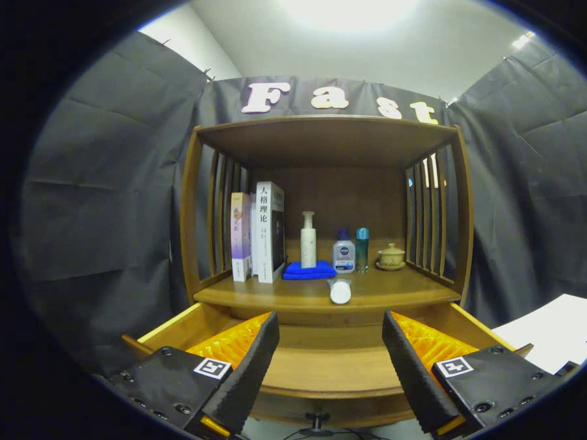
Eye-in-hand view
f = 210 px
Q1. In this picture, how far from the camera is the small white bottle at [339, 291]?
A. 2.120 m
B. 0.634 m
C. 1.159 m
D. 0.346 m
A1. D

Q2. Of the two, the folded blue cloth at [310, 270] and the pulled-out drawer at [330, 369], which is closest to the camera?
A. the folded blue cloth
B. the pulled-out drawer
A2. B

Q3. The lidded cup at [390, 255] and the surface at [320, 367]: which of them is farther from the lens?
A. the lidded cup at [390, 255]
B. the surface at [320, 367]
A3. A

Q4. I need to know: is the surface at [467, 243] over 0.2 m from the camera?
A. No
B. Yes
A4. B

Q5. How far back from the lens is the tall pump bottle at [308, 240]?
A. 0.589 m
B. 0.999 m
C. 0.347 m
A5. A

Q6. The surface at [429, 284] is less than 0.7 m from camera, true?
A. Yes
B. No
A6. A

